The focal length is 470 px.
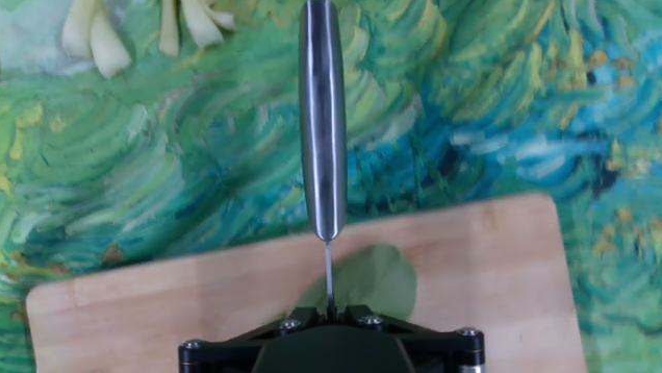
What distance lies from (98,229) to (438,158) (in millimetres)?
217

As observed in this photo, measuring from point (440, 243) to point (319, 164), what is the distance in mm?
139

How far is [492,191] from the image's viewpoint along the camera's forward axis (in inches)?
11.63

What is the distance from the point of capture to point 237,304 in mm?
281

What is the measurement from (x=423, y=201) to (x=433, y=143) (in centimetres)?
3.7

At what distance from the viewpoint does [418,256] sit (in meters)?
0.28

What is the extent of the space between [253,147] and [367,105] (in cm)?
7.6

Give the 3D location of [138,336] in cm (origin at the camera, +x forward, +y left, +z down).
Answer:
(28.1, 11.4, 8.9)

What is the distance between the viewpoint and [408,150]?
294 mm

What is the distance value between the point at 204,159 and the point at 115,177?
0.06 m

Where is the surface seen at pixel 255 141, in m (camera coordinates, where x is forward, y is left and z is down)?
(0.294, 0.047, -0.028)

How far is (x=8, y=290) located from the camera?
29.4 cm

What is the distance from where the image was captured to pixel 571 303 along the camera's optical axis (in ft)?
0.92

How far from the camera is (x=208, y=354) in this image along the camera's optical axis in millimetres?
126

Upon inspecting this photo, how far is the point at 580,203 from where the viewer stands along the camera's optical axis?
0.30m

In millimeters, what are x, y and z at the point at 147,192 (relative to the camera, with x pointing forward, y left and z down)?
(295, 114, 4)

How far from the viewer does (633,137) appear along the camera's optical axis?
296mm

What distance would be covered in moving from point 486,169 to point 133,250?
227 mm
